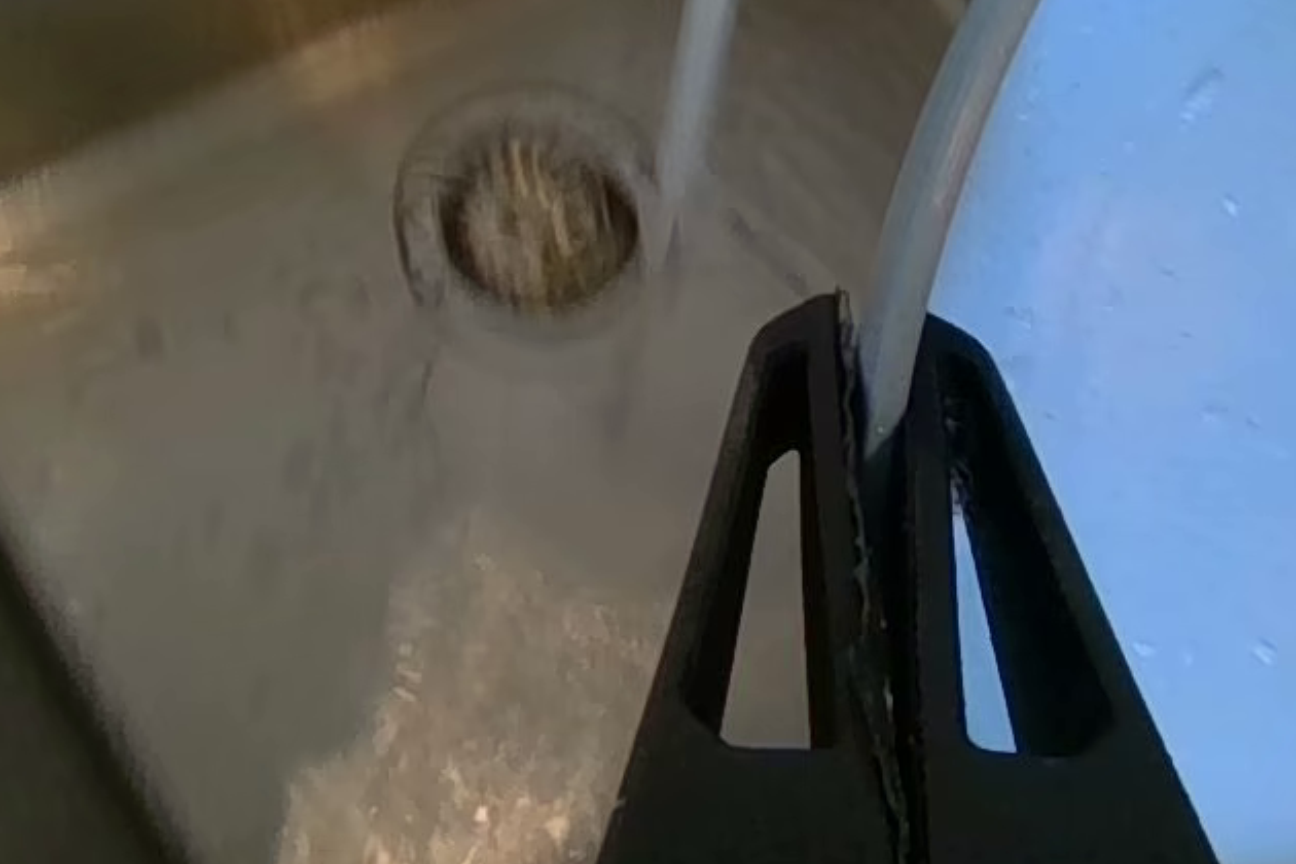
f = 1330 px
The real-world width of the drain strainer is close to 4 inches.
